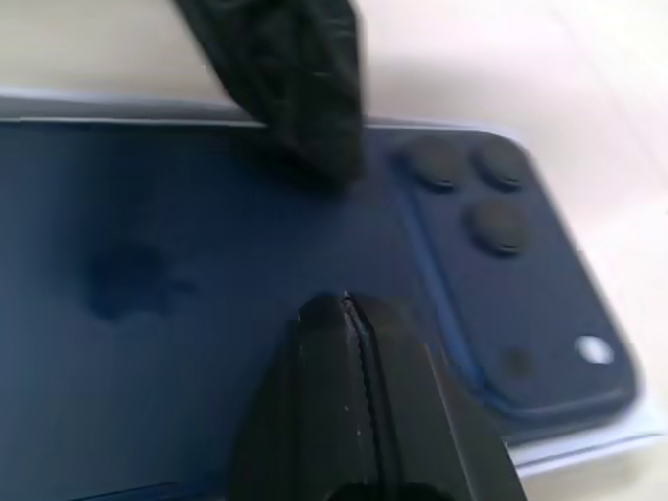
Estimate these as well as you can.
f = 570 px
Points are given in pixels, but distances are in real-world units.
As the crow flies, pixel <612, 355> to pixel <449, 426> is 7.0 centimeters.
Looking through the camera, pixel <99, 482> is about 7.5 centimeters away.
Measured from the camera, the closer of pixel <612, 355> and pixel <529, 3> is pixel <612, 355>.
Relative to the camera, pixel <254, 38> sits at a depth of 10.3 centimeters.
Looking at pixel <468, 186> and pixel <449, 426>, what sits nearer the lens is pixel <449, 426>.
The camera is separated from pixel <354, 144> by 11.6 centimeters.
